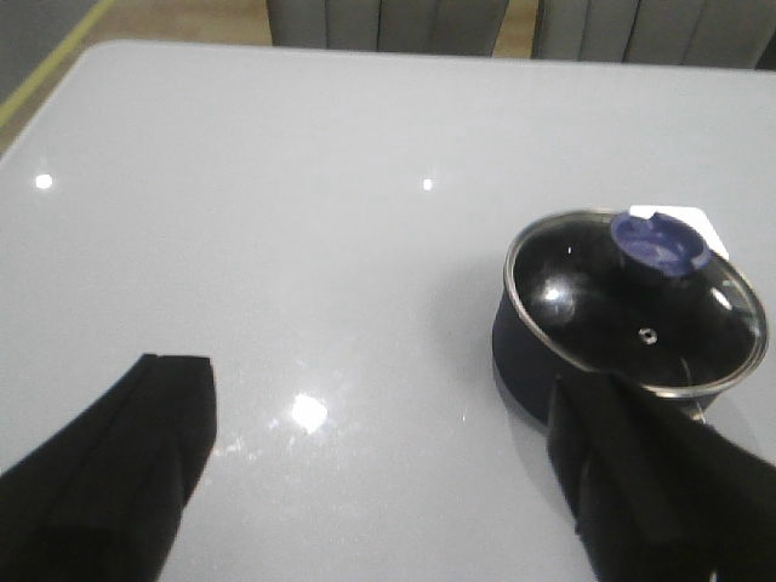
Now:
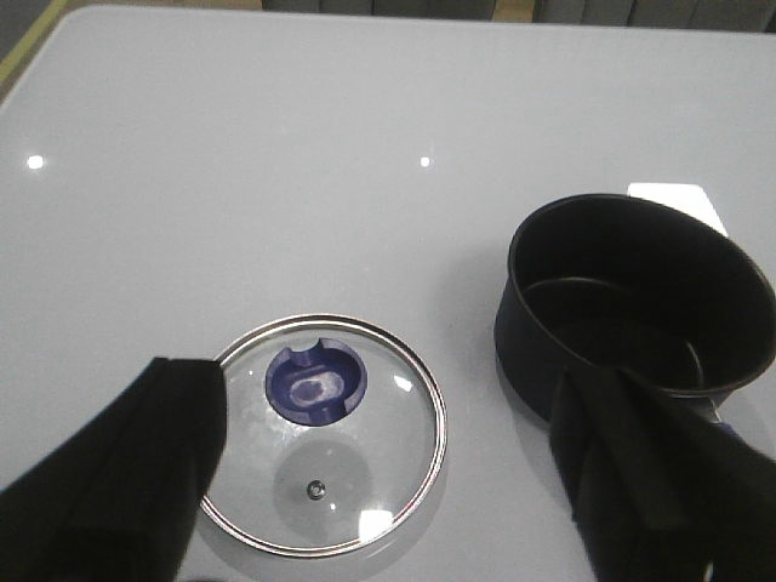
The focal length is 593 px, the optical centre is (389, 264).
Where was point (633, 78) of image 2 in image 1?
[627, 106]
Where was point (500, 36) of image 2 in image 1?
[498, 69]
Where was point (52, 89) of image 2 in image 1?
[71, 114]
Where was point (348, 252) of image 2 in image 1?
[351, 265]
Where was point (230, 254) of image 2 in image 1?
[238, 266]
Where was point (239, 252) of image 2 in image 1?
[246, 264]
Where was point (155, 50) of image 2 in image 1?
[170, 80]
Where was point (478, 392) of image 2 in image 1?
[476, 396]
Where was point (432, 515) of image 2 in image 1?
[430, 512]
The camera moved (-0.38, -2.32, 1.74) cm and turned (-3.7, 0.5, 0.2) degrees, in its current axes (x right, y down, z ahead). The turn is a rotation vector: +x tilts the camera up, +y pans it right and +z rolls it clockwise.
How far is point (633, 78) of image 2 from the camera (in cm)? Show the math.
Same point in image 1: (627, 106)
Lens distortion: small
With the camera's turn undone = (627, 106) rotated by (3.7, -0.5, -0.2) degrees = (625, 64)
Disparity in y = 64 - 78 = -14 px
Pixels from centre = 64 - 264 = -200 px
Depth = (focal length * move down - pixels from centre * move ahead) / disparity = (593 * (-2.32) - (-200) * 1.74) / (-14) = (-1375.76 - (-348)) / (-14) = -1027.76 / (-14) = 73.4 cm
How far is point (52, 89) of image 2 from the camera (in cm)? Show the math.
Same point in image 1: (71, 114)
Lens distortion: small
With the camera's turn undone = (71, 114) rotated by (3.7, -0.5, -0.2) degrees = (58, 73)
Disparity in y = 73 - 89 = -16 px
Pixels from centre = 73 - 264 = -191 px
Depth = (focal length * move down - pixels from centre * move ahead) / disparity = (593 * (-2.32) - (-191) * 1.74) / (-16) = (-1375.76 - (-332.34)) / (-16) = -1043.42 / (-16) = 65.2 cm
